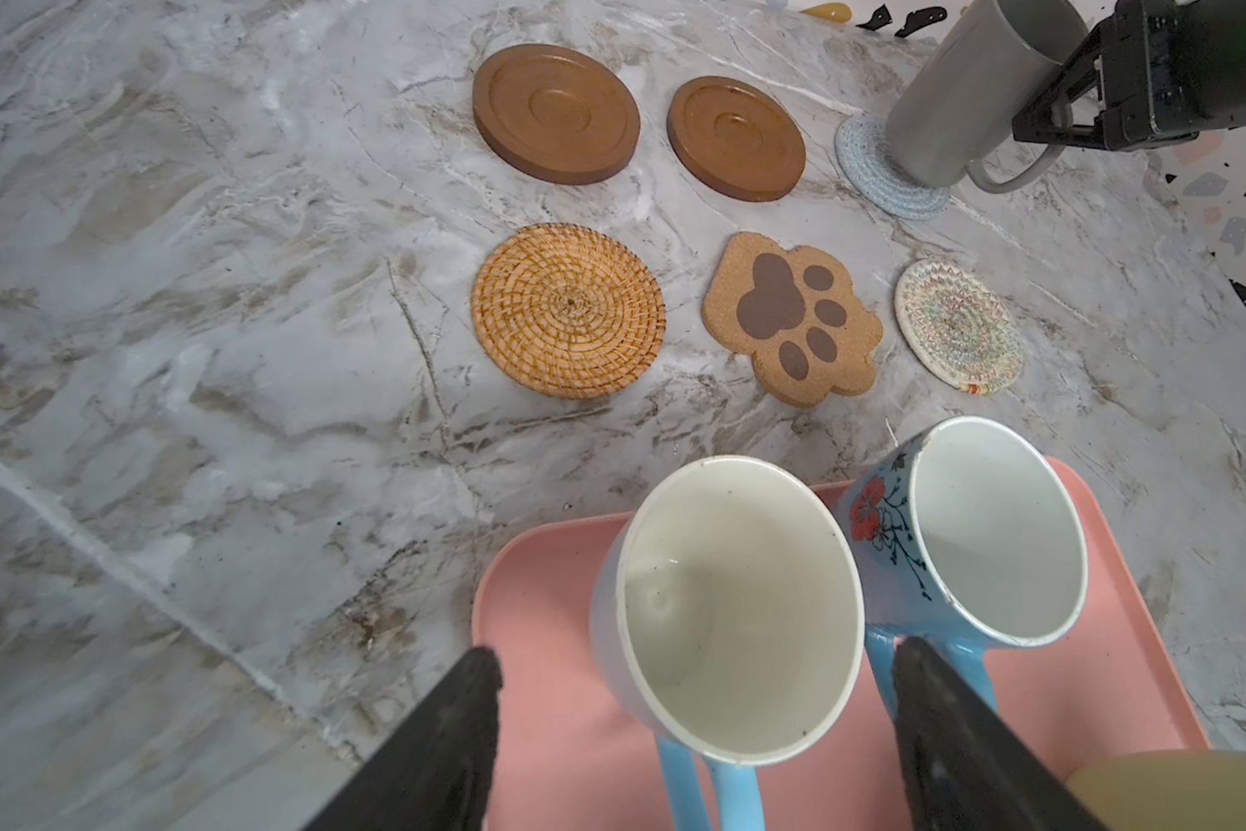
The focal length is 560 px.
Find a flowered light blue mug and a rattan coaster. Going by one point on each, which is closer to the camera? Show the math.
Flowered light blue mug: pixel (962, 522), depth ≈ 26.0 cm
Rattan coaster: pixel (568, 307), depth ≈ 31.1 cm
Depths: 26.0 < 31.1
Answer: flowered light blue mug
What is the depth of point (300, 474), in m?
0.24
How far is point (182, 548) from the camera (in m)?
0.22
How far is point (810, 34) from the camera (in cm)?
53.0
